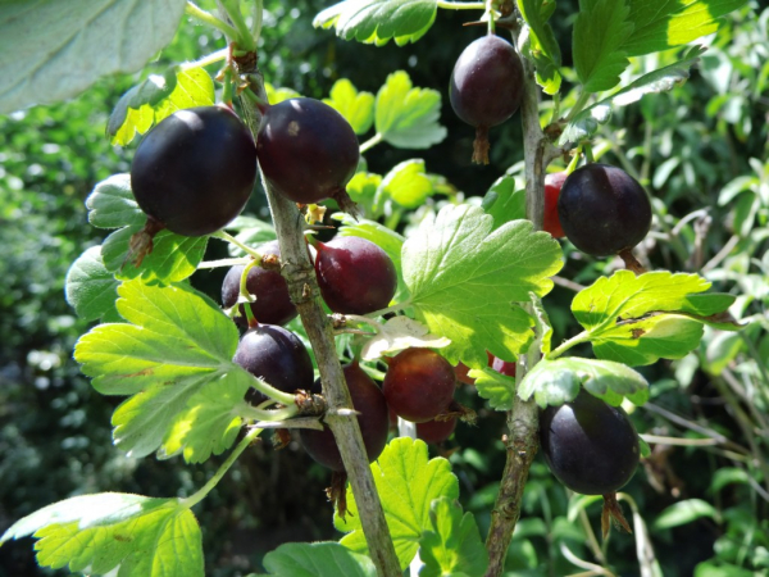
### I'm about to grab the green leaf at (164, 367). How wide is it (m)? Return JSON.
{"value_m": 0.02}

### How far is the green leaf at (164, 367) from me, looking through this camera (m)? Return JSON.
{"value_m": 0.13}

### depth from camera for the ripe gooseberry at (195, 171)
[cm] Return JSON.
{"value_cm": 12}

